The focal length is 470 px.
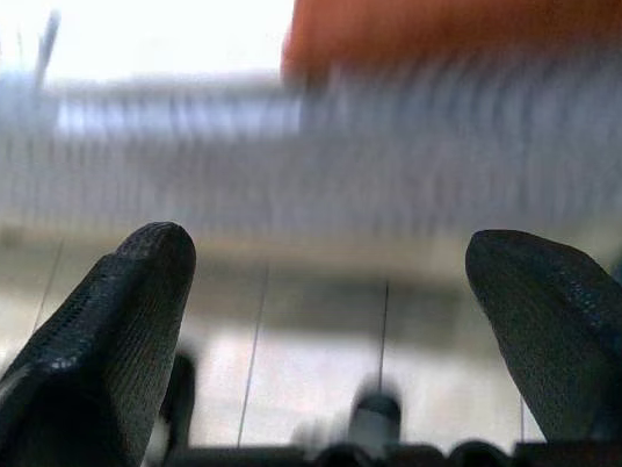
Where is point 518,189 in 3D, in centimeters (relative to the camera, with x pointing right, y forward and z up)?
(14.1, 32.4, 3.0)

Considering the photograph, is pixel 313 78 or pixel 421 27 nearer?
pixel 421 27

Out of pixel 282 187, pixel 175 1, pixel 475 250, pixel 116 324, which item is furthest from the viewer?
pixel 282 187

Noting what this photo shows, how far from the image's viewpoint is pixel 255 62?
27.8cm

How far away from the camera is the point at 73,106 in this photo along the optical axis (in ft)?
1.020

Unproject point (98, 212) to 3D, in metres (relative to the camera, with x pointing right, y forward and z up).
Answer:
(-0.203, 0.447, 0.020)

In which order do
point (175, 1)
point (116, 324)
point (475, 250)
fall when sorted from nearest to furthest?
point (116, 324), point (475, 250), point (175, 1)

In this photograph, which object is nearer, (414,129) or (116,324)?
(116,324)

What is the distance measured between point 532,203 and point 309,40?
20.8 cm

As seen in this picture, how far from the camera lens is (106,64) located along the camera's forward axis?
0.995 ft

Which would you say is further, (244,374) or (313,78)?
(244,374)

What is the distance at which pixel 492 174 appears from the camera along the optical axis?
31.0 cm

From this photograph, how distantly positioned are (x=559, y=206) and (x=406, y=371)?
348 mm

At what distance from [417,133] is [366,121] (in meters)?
0.032

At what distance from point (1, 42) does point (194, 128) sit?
0.165 m

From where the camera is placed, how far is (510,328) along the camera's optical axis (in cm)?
8.8

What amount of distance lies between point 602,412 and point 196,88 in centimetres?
27.4

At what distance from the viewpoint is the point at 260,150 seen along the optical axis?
0.311 meters

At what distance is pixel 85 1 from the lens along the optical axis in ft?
1.053

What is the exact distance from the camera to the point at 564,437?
7.4cm

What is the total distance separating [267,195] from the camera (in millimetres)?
368

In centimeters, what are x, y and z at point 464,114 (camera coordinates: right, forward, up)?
(8.6, 26.5, 6.7)

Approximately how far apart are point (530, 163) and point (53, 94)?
316 mm
